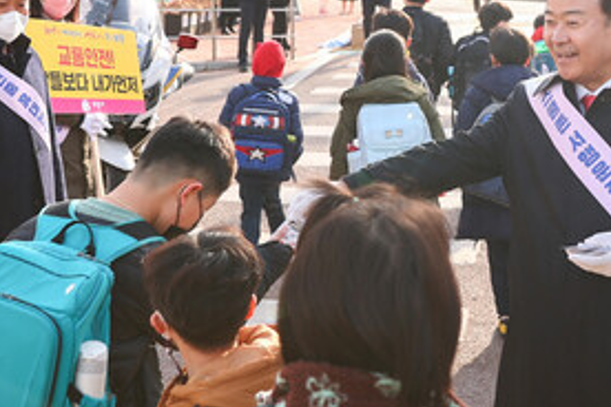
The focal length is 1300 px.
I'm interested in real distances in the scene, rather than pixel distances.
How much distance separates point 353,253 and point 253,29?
59.0ft

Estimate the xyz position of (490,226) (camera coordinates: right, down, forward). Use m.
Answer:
(0.96, 0.12, 6.74)

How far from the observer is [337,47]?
22.9m

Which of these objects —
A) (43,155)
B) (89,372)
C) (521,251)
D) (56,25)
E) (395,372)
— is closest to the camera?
(395,372)

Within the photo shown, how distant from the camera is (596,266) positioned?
133 inches

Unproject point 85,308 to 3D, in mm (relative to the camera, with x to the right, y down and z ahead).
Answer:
(-504, 240, 3086)

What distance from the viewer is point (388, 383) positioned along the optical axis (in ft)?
6.45

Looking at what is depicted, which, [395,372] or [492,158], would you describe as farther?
[492,158]

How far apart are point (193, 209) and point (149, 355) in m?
0.38

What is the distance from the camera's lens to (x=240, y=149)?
7.71m

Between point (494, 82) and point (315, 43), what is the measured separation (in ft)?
56.5

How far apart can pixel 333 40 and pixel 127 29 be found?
17.1 meters

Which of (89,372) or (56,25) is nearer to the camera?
(89,372)

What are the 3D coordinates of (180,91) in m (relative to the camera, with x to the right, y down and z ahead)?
(-1.58, -1.43, 16.75)

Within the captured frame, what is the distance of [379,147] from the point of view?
687 centimetres

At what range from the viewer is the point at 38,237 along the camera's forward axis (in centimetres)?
327

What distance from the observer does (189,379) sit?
283cm

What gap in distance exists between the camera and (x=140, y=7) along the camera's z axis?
7.81 meters

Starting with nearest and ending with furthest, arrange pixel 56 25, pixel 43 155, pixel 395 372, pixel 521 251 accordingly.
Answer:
pixel 395 372 → pixel 521 251 → pixel 43 155 → pixel 56 25

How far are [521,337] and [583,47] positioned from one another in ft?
2.80

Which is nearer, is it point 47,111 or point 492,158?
point 492,158

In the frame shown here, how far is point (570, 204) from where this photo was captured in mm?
3623

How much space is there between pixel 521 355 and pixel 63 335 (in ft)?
4.44
